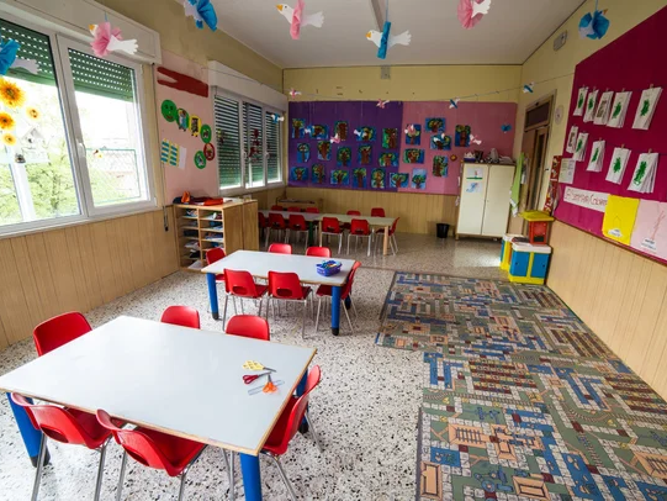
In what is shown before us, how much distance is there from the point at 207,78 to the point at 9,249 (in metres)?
3.92

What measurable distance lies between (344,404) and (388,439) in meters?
0.46

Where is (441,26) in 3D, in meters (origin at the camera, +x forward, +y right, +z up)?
(5.62, 1.82, 3.72)

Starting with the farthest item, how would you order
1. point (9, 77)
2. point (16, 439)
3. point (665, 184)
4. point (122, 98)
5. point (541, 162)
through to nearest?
1. point (541, 162)
2. point (122, 98)
3. point (9, 77)
4. point (665, 184)
5. point (16, 439)

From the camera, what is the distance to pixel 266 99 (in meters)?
7.67

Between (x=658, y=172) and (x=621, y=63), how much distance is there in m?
1.40

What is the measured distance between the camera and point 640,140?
3.06 m

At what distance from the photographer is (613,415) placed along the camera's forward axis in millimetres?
2499

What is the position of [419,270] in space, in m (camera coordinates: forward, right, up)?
(5.68, 1.46, -0.34)

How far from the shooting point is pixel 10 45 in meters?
2.59

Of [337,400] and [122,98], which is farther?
[122,98]

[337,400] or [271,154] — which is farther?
[271,154]

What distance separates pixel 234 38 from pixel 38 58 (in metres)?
3.82

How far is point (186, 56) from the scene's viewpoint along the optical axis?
5293 millimetres

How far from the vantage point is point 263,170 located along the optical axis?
825cm

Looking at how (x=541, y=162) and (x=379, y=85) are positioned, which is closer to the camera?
(x=541, y=162)

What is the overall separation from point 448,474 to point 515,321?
8.09ft

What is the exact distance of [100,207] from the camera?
13.8 feet

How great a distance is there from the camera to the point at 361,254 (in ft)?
21.9

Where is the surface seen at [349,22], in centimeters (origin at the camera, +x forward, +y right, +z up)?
(558, 27, 372)

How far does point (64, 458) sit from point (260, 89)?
701cm

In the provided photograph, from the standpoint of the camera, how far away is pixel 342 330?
12.4ft

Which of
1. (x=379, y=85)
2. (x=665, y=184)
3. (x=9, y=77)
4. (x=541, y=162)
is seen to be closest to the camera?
(x=665, y=184)
